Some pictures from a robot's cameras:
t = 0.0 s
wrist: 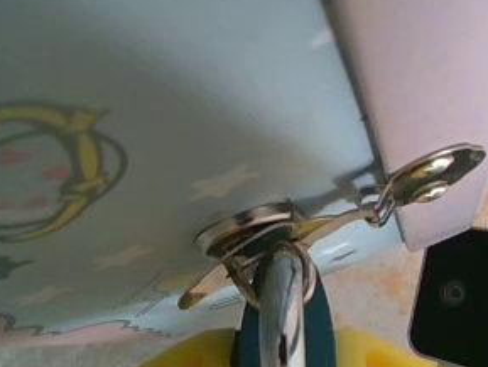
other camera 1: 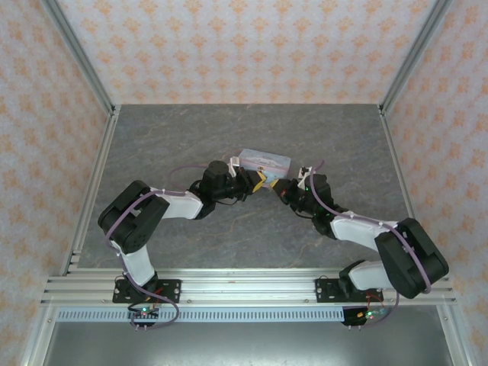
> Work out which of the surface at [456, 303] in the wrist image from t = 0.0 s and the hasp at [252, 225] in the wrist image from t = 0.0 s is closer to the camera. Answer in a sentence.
Of the surface at [456, 303] in the wrist image from t = 0.0 s and the hasp at [252, 225] in the wrist image from t = 0.0 s, the camera is closer to the hasp at [252, 225] in the wrist image from t = 0.0 s.
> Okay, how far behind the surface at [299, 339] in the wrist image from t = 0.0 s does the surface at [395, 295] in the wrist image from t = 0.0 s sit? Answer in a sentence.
Along the optical axis, the surface at [395, 295] in the wrist image from t = 0.0 s is offset behind the surface at [299, 339] in the wrist image from t = 0.0 s by 564 millimetres.
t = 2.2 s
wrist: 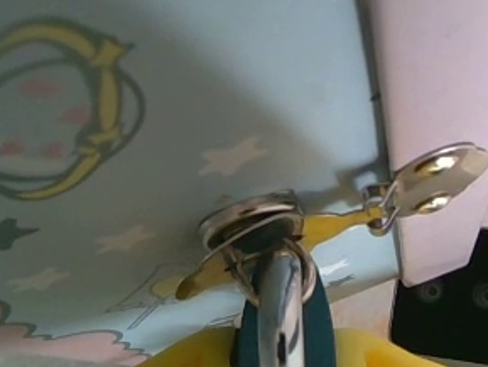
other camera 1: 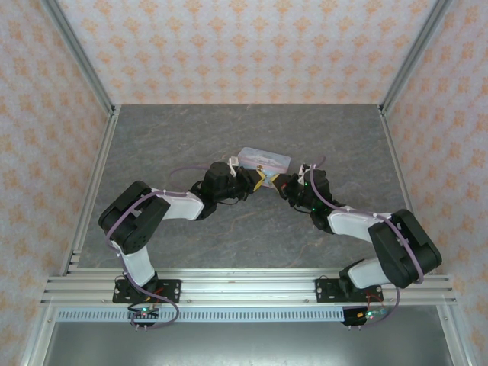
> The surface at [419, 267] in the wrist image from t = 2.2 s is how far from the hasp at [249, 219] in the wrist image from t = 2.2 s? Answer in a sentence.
The straight-line distance between the hasp at [249, 219] in the wrist image from t = 2.2 s and the surface at [419, 267] in the wrist image from t = 2.2 s is 68 millimetres.
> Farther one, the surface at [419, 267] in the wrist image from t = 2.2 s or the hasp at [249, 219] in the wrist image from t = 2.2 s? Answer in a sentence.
Between the surface at [419, 267] in the wrist image from t = 2.2 s and the hasp at [249, 219] in the wrist image from t = 2.2 s, the one lying at greater depth is the surface at [419, 267] in the wrist image from t = 2.2 s.
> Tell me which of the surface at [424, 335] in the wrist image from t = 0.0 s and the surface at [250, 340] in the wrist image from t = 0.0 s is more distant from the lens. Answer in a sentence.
Of the surface at [424, 335] in the wrist image from t = 0.0 s and the surface at [250, 340] in the wrist image from t = 0.0 s, the one with the larger depth is the surface at [424, 335] in the wrist image from t = 0.0 s.
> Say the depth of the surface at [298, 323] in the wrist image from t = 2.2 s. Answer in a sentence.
The camera sees the surface at [298, 323] in the wrist image from t = 2.2 s at a depth of 70 millimetres.
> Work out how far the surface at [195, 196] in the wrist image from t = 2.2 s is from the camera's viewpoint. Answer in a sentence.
The surface at [195, 196] in the wrist image from t = 2.2 s lies at roughly 70 millimetres from the camera.
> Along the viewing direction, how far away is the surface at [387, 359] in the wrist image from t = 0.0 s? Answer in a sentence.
The depth of the surface at [387, 359] in the wrist image from t = 0.0 s is 84 millimetres.
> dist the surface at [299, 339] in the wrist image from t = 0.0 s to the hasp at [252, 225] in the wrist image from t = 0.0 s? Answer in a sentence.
The hasp at [252, 225] in the wrist image from t = 0.0 s lies at a distance from the surface at [299, 339] in the wrist image from t = 0.0 s of about 14 millimetres.
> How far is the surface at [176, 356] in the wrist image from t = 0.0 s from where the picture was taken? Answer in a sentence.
The z-distance from the camera to the surface at [176, 356] in the wrist image from t = 0.0 s is 87 millimetres.
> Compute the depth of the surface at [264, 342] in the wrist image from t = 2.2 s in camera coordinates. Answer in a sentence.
The estimated depth of the surface at [264, 342] in the wrist image from t = 2.2 s from the camera is 69 millimetres.
